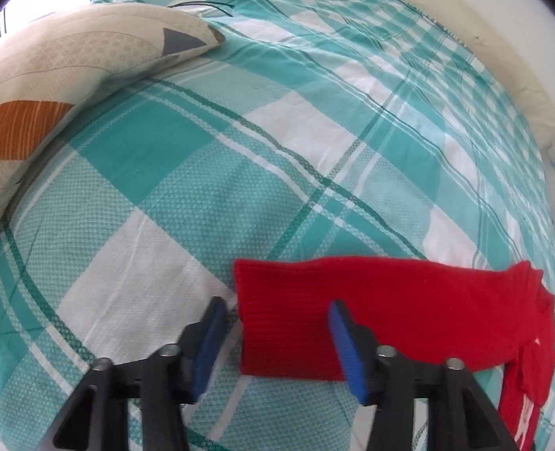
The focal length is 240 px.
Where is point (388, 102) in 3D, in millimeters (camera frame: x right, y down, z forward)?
(143, -163, 265)

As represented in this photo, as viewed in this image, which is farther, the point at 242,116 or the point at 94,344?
the point at 242,116

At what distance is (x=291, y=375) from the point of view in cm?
10.4

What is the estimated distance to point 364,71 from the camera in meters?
0.292

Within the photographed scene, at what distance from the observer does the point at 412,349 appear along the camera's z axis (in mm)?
128

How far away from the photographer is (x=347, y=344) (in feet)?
0.278

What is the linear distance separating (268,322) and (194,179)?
3.54 inches

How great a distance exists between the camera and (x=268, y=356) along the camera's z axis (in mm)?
102

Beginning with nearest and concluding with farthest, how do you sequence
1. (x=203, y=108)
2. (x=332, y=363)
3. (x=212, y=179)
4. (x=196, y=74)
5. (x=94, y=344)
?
1. (x=94, y=344)
2. (x=332, y=363)
3. (x=212, y=179)
4. (x=203, y=108)
5. (x=196, y=74)

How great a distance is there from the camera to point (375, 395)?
57 millimetres

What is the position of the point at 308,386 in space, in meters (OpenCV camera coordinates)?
(0.016, 0.082, 0.105)

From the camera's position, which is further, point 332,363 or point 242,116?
point 242,116

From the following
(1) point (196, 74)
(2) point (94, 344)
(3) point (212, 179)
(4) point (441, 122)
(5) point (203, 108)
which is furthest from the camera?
(4) point (441, 122)

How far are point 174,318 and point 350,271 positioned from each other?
10.0 cm

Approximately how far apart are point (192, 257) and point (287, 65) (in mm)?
237

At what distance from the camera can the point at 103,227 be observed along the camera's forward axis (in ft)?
0.346

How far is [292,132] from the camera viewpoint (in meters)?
0.181

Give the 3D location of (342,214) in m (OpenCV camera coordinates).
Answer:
(0.044, -0.008, 0.161)

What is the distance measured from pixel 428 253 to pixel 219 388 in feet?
0.591

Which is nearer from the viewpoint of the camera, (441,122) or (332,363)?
(332,363)

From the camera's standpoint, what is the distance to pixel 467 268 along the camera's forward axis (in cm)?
18.1

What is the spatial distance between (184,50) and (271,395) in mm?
274

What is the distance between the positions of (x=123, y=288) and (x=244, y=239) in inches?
2.70
